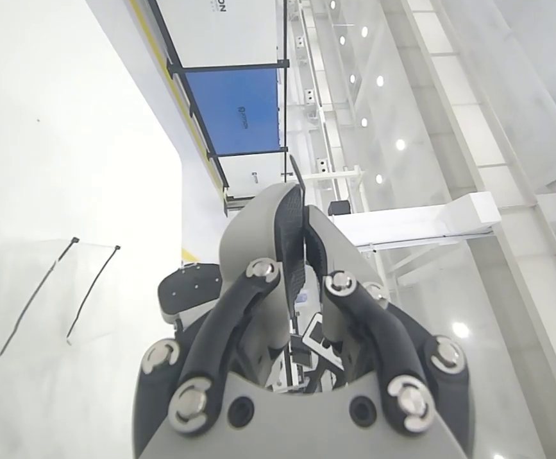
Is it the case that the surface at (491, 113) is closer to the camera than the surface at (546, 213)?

nope

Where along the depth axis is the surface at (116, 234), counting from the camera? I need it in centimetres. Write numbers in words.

forty-five centimetres

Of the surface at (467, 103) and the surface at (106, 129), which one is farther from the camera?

the surface at (467, 103)

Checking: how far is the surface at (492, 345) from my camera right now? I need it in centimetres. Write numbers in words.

three hundred eight centimetres

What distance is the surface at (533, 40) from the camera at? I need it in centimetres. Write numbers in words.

two hundred twenty-six centimetres

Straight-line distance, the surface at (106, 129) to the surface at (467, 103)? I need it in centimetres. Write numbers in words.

three hundred sixty-four centimetres

